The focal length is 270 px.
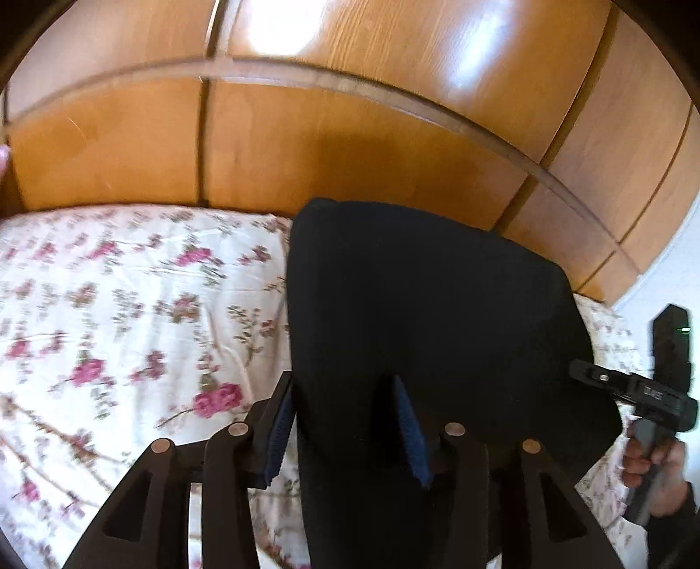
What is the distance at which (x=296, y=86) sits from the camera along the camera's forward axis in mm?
181

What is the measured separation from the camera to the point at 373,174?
0.863 feet

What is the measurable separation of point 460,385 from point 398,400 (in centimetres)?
5.8

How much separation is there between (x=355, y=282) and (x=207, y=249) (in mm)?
133

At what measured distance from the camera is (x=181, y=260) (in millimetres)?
180

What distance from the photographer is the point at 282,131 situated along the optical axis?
0.216m

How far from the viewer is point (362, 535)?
0.271ft

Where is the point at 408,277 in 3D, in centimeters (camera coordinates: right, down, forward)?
(3.6, -1.5, 15.1)

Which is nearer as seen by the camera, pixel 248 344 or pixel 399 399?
pixel 399 399

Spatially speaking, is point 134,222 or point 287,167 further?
point 287,167

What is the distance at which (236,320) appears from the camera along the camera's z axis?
165 mm

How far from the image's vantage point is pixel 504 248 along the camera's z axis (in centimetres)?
18.4

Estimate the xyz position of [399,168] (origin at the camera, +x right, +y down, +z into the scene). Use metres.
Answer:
(0.058, -0.146, 0.258)

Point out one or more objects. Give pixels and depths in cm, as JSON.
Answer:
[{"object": "wooden wardrobe", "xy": [350, 131], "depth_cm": 22.3}, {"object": "floral bed sheet", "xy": [131, 307], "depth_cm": 14.5}]

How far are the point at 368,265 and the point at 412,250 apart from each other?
0.033 meters

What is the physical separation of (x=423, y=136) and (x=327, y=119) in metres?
0.100

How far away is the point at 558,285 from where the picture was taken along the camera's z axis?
7.69 inches

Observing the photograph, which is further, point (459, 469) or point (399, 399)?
point (399, 399)
